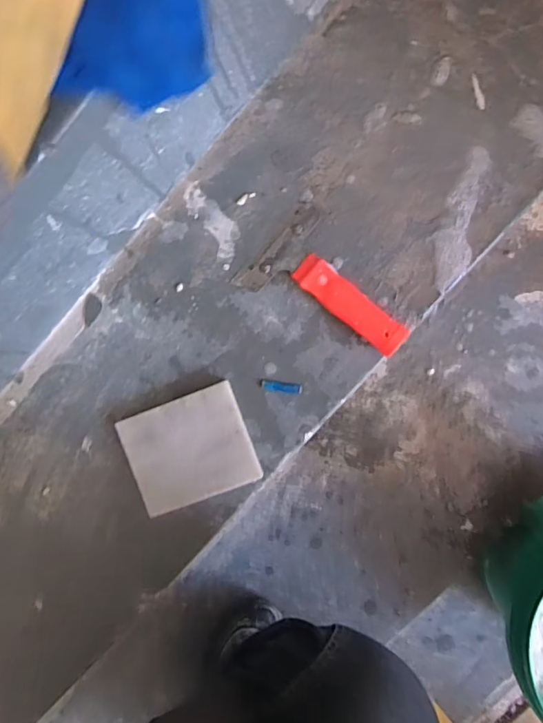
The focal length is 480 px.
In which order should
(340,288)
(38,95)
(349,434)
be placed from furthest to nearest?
(349,434) > (340,288) > (38,95)

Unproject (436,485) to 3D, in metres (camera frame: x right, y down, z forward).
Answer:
(0.212, 0.160, 0.619)

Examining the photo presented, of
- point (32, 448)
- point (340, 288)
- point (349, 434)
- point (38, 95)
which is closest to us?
point (38, 95)

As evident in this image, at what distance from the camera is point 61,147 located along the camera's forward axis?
326 millimetres

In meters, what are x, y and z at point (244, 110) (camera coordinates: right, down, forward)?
(-0.026, -0.239, 0.458)

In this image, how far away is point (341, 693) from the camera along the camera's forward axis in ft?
1.03

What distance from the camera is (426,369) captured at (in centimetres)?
61.4

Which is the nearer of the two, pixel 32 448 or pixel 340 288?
pixel 340 288

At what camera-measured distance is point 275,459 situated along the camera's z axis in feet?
1.54

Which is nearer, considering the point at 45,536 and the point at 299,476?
the point at 45,536

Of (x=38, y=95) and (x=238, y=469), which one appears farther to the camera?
(x=238, y=469)

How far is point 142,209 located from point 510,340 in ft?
1.52

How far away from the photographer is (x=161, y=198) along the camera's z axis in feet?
1.52

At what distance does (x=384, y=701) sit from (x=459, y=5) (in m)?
0.56

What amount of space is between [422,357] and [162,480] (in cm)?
35.3

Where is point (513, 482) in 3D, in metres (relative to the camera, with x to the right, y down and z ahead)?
(0.304, 0.152, 0.604)

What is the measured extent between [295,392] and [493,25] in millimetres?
378

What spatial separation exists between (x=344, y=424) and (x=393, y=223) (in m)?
0.28

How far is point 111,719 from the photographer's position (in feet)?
2.32

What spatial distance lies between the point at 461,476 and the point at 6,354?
540 millimetres

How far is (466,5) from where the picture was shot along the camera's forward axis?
1.428 ft

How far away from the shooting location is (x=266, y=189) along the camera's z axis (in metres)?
0.46

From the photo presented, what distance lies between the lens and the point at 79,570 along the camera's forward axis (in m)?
0.51
